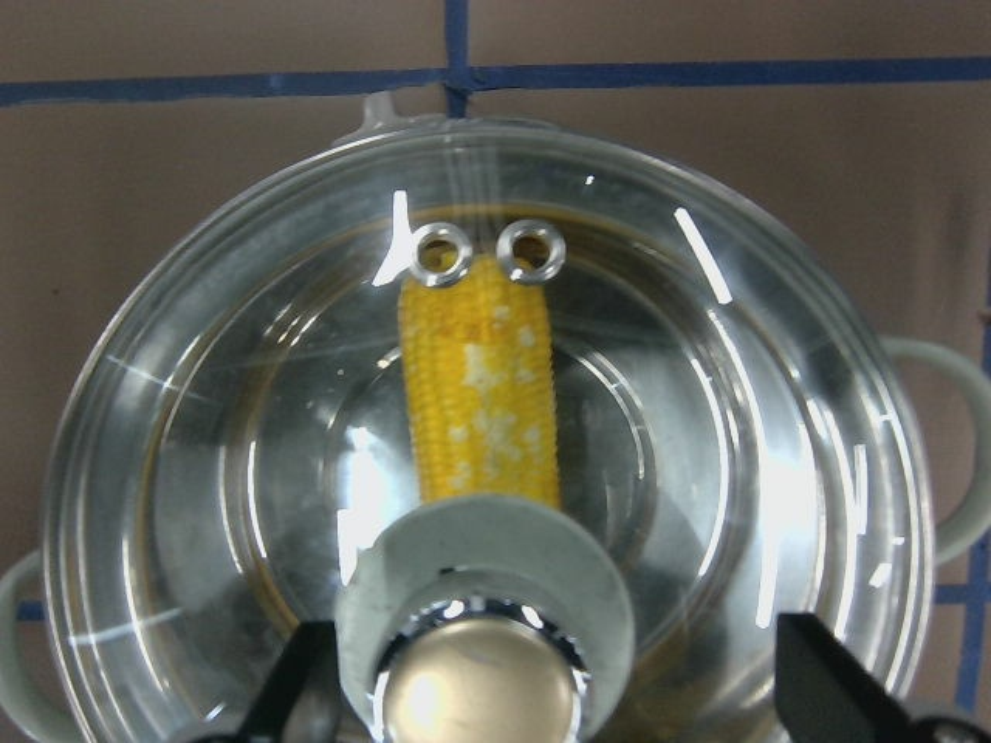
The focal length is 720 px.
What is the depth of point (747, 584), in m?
0.274
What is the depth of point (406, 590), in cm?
15.8
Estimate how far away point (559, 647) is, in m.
0.143
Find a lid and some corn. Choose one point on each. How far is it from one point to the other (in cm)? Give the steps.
Lid: at (737, 460), depth ≈ 27.6 cm
Corn: at (476, 333), depth ≈ 23.0 cm
Gap across the image ≈ 10.9 cm
Depth gap = 27.6 - 23.0 = 4.6 cm
Straight-line distance = √(gap across the image² + depth gap²) = √(10.9² + 4.6²) = 11.8 cm
